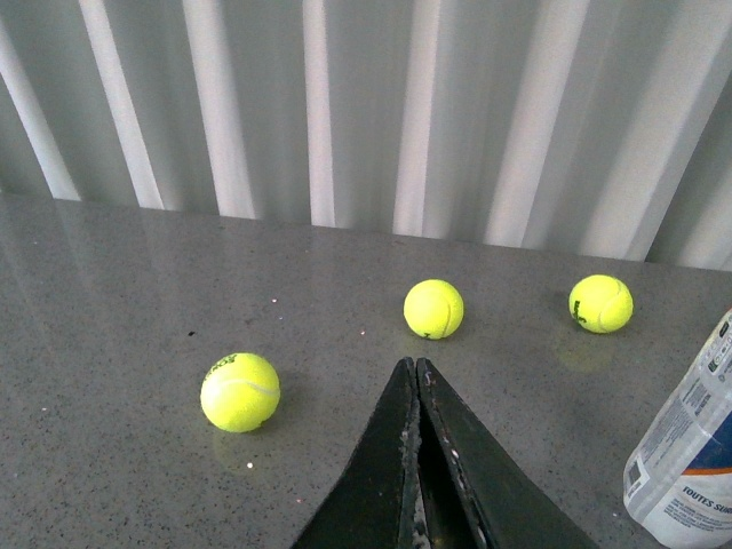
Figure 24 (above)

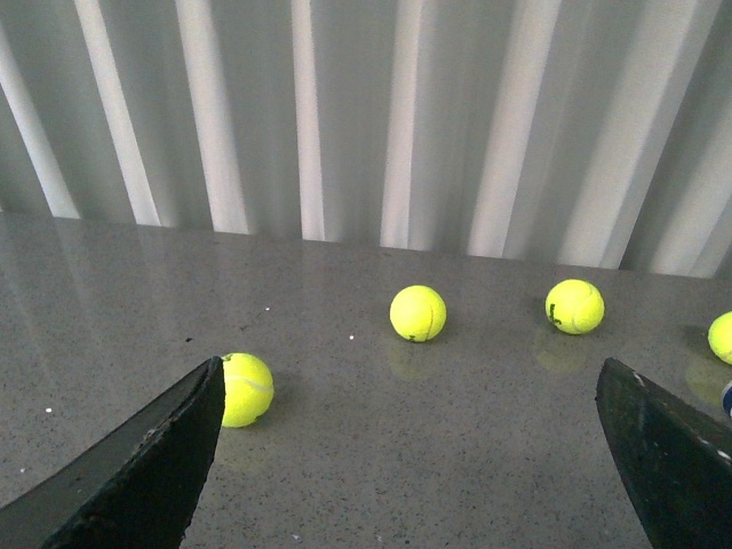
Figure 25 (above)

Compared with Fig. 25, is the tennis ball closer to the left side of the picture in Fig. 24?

Yes

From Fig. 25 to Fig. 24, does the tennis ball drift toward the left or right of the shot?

Left

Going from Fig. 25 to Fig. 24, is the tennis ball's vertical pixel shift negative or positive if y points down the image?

Positive

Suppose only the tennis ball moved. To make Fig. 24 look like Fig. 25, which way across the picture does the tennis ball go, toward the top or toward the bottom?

Toward the top

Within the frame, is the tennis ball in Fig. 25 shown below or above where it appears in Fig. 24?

Above

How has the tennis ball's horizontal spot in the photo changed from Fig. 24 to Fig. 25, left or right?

Right

